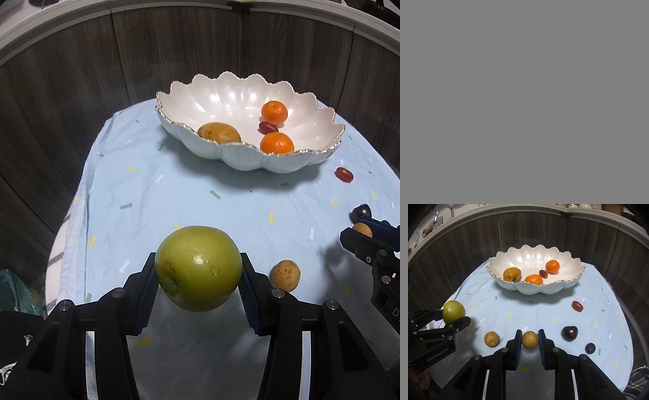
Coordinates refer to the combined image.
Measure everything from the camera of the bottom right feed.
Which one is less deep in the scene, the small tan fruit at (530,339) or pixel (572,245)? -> The small tan fruit at (530,339).
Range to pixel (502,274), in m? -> 0.263m.
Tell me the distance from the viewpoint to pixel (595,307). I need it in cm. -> 19.7cm.
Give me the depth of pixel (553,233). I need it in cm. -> 45.1cm.
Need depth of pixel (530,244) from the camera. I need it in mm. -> 478mm.
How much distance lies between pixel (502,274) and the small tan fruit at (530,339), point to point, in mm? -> 230mm.
